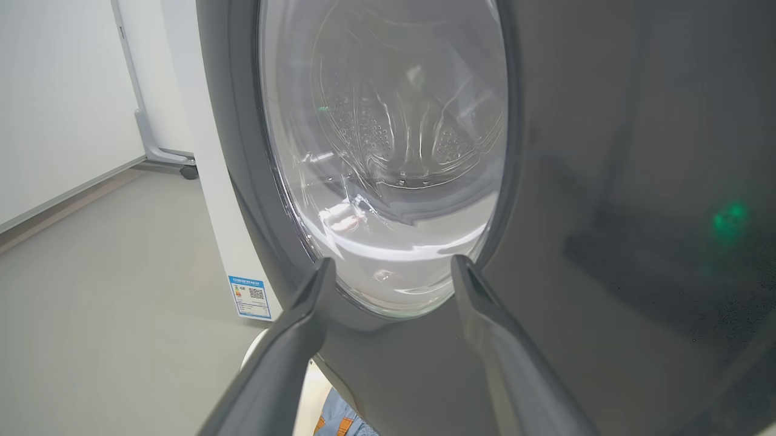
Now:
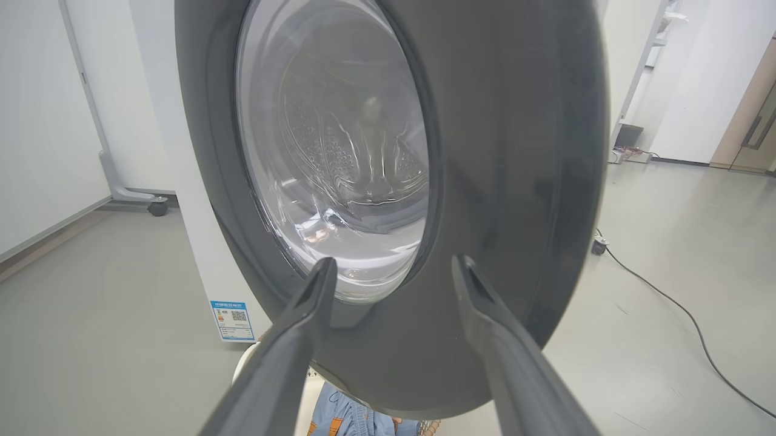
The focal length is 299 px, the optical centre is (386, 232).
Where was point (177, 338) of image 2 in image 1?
[196, 307]
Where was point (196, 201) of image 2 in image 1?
[215, 171]
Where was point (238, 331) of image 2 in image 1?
[255, 308]
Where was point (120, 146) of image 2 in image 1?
[156, 106]
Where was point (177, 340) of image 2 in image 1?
[196, 308]
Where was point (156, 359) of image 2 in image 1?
[174, 326]
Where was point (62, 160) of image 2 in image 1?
[98, 116]
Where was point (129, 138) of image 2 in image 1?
[164, 98]
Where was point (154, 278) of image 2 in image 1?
[180, 242]
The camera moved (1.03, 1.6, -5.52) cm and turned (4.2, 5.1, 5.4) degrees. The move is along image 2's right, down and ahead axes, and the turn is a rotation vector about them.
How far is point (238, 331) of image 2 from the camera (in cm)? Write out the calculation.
Match in image 1: (255, 308)
Lens distortion: small
Without the rotation = (255, 308) rotated by (-4.2, -5.1, -5.4) degrees = (228, 350)
Shift in y = 350 − 331 = 19 px
Pixels from centre = 350 − 232 = 118 px
Depth = (focal length × move down − pixels from centre × move ahead) ÷ shift = (299 × 1.6 − 118 × (-5.52)) ÷ 19 = (478.4 − (-651.36)) ÷ 19 = 1129.76 ÷ 19 = 59.5 cm
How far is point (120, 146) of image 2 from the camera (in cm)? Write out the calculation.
Match in image 1: (156, 106)
Lens distortion: too large to triangulate
Depth ≈ 102.5 cm
